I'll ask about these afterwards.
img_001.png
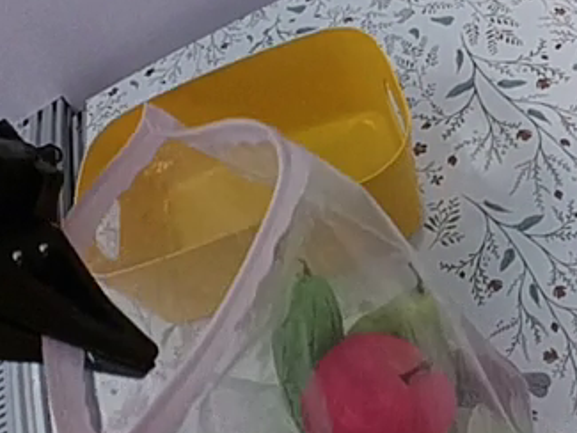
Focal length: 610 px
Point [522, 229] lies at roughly 0.490m from the camera.
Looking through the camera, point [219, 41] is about 0.841m away.
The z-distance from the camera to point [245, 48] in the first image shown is 0.806m.
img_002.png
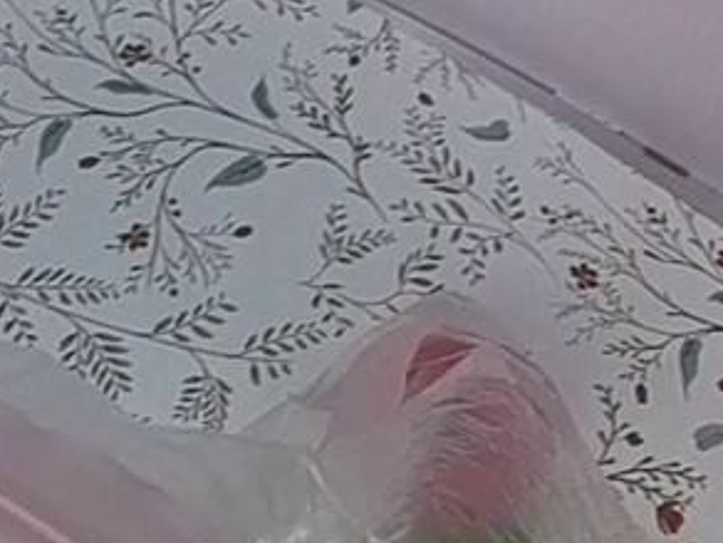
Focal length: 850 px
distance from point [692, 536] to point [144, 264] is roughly 0.292m
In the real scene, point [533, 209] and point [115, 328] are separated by 0.215m, point to point.
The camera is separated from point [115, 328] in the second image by 0.367m.
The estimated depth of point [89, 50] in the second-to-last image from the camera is 0.887m.
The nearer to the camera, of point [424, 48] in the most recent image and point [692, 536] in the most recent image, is point [692, 536] in the most recent image.
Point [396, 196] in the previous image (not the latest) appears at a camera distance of 0.466m.
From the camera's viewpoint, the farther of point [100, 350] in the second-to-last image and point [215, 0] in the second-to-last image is point [215, 0] in the second-to-last image.
